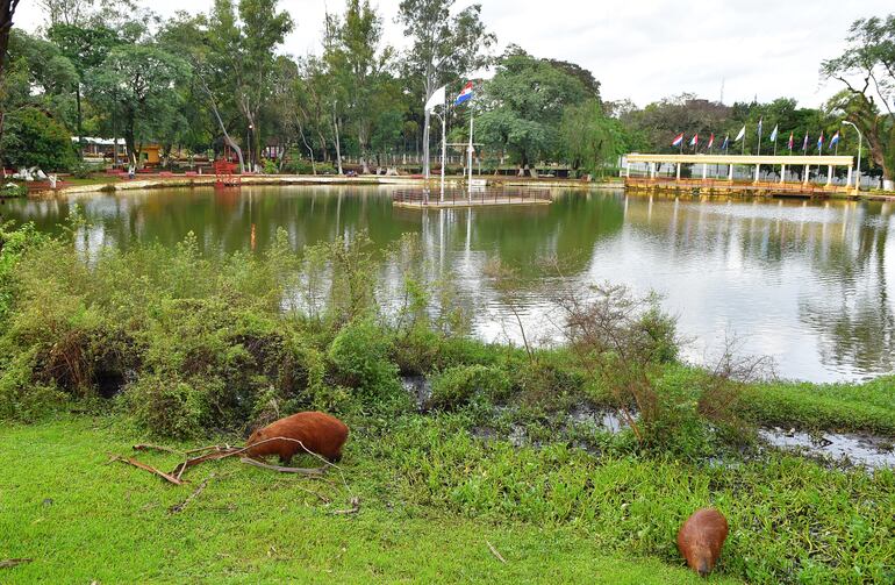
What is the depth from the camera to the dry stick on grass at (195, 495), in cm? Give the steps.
Edge pixels: (170, 513), (215, 474)
Real span parallel to the image plane ≈ 41.8 cm
Span in the image = √((215 − 170)² + (513 − 474)²) = 60 px
Focal length ≈ 690 px
Distance = focal length × real span ÷ span in the image = 690 × 41.8 ÷ 60 = 480.7 cm
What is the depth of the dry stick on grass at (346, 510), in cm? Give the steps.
Edge pixels: (333, 514), (358, 497)
Real span parallel to the image plane ≈ 21.8 cm
Span in the image = √((358 − 333)² + (514 − 497)²) = 30 px
Distance = focal length × real span ÷ span in the image = 690 × 21.8 ÷ 30 = 501.4 cm
